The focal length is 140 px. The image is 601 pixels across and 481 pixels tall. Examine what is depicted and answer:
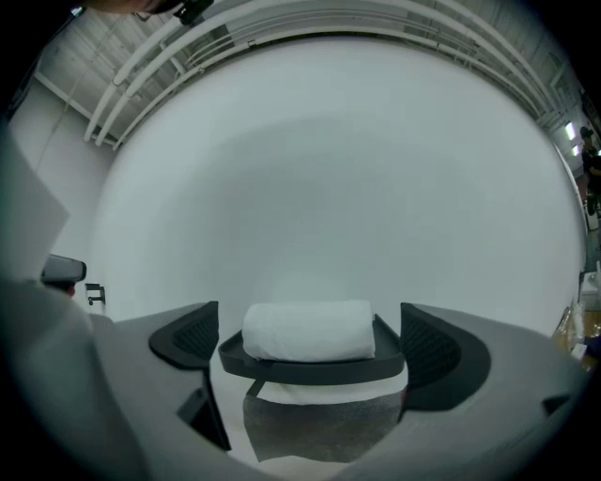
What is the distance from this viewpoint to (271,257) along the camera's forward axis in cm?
21.3

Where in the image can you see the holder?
(311, 369)

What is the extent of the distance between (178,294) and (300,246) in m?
0.28

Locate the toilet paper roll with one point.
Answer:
(308, 330)

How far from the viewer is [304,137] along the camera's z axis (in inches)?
10.17

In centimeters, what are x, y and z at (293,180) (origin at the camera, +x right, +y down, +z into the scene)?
(-1.4, -9.6, 23.7)

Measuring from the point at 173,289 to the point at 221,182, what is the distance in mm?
254

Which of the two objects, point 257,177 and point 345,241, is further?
point 257,177

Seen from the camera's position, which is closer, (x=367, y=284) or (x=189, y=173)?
(x=367, y=284)

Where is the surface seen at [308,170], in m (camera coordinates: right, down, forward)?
(0.013, -0.116, 0.238)

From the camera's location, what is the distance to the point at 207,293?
0.714 feet

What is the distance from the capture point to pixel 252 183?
251 mm

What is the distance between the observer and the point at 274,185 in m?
0.24

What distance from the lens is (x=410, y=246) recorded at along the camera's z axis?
0.605 ft

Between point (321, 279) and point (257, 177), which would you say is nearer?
point (321, 279)

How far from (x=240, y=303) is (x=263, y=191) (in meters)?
0.20

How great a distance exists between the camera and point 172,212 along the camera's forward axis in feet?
0.92

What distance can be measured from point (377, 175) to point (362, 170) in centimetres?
2.7

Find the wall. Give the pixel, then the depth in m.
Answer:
(311, 168), 0.238 m

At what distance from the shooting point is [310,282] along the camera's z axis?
19.6 centimetres
